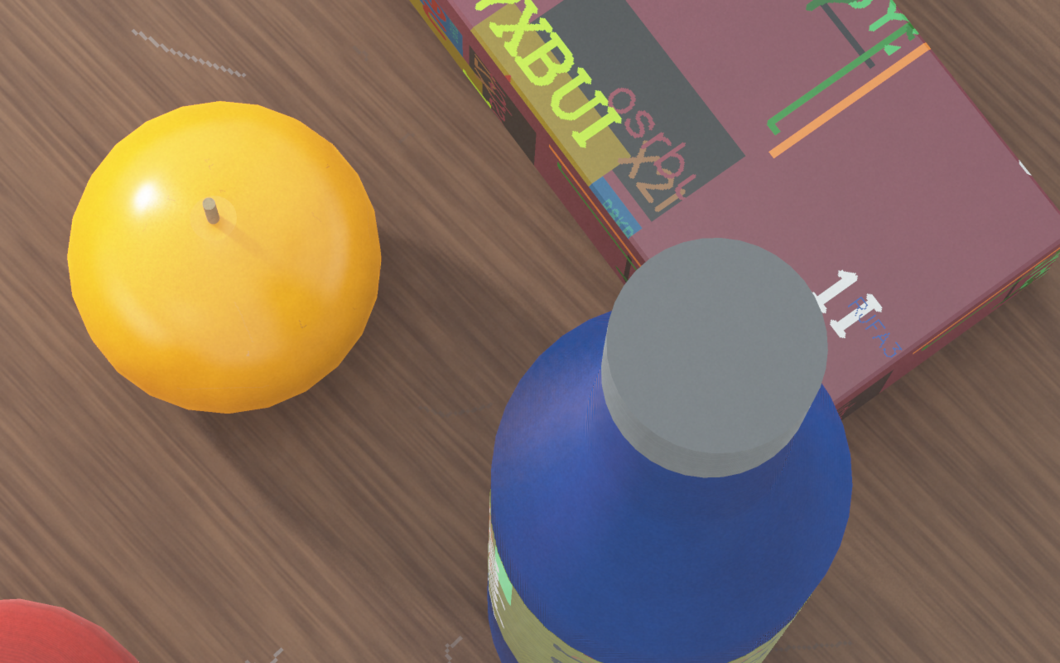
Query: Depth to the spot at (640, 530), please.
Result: Estimated at 44.9 cm.
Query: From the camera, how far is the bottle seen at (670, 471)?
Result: That's 41.4 cm.
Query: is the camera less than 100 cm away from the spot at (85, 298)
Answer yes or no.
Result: yes
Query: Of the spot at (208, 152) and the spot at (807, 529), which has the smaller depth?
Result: The spot at (807, 529) is closer.
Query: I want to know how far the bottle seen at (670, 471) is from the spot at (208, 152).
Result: Roughly 19.8 cm.
